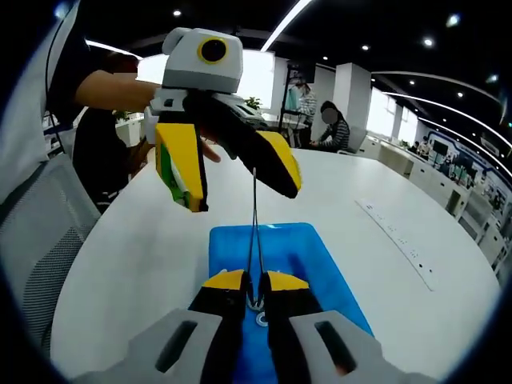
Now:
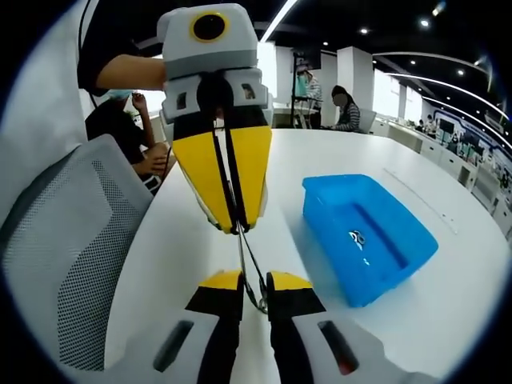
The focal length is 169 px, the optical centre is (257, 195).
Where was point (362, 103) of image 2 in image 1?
[355, 121]
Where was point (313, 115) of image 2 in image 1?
[303, 130]
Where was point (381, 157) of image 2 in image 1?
[358, 184]
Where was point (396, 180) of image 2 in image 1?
[368, 217]
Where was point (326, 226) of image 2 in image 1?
hidden
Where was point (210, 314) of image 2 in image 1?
on the gripper
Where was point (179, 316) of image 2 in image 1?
on the gripper
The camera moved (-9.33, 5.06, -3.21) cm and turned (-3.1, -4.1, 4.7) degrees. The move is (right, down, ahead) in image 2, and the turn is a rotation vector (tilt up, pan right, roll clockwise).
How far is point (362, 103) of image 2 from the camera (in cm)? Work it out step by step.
Same point in image 1: (355, 121)
Lens distortion: too large to triangulate
Estimated depth ≈ 312.7 cm
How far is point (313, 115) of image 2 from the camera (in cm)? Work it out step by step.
Same point in image 1: (303, 130)
Lens distortion: too large to triangulate
Estimated depth ≈ 216.3 cm
